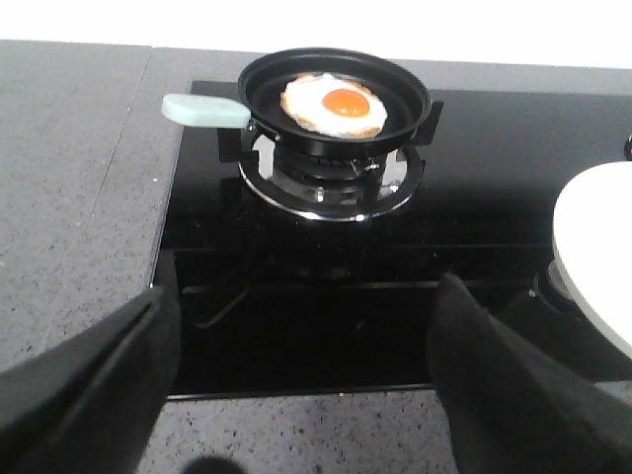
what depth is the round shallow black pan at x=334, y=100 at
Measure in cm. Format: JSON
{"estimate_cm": 42.4}

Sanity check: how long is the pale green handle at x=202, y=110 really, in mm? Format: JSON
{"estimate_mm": 63}

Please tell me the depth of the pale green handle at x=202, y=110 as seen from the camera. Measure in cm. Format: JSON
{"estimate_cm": 32.2}

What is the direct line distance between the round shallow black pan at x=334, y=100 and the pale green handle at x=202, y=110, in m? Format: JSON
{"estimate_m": 0.140}

